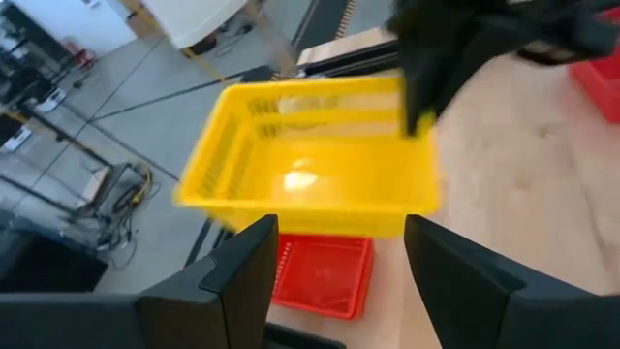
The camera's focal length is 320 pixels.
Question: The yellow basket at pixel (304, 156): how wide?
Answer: Approx. 0.157 metres

